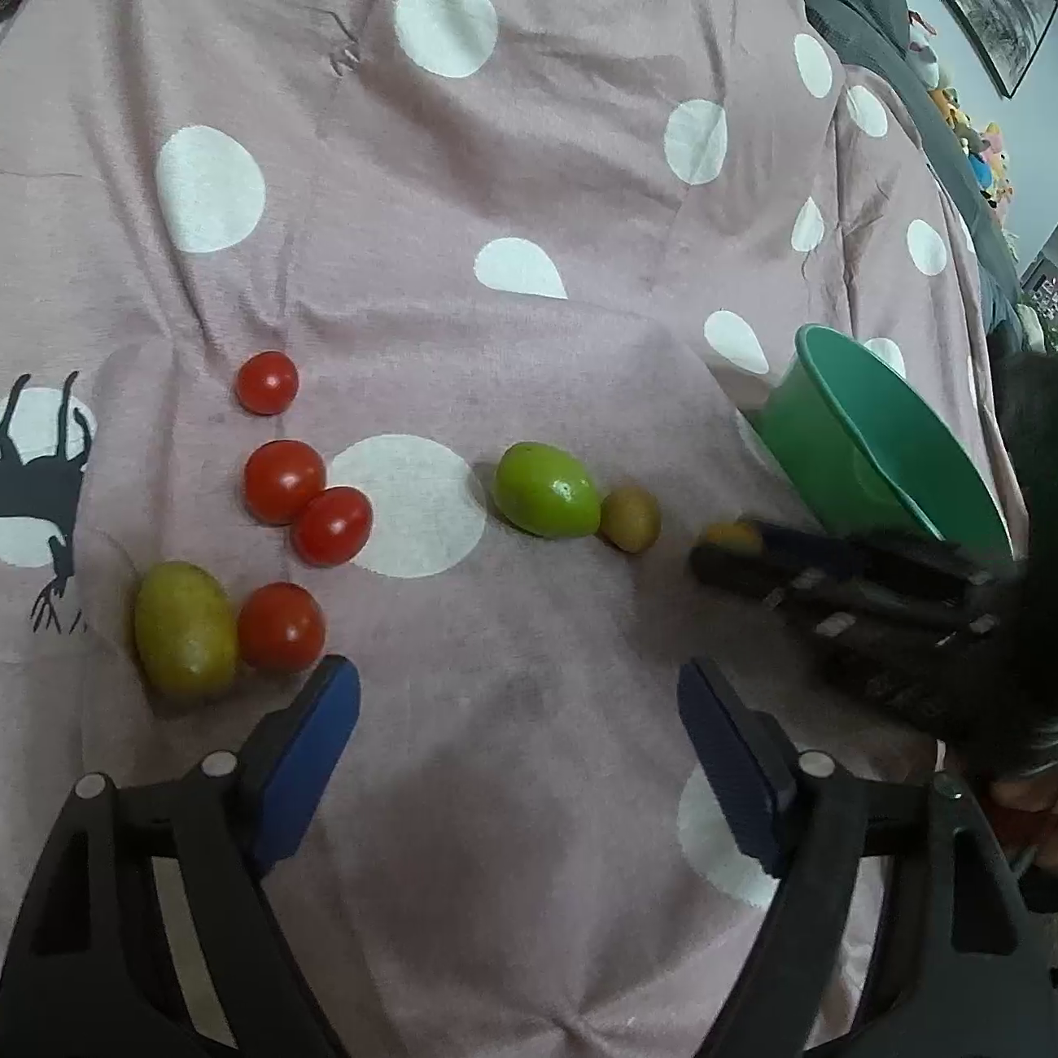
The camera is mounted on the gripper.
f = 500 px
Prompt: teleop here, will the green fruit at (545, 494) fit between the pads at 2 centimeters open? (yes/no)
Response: no

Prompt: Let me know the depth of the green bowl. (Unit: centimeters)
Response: approximately 18.0 centimeters

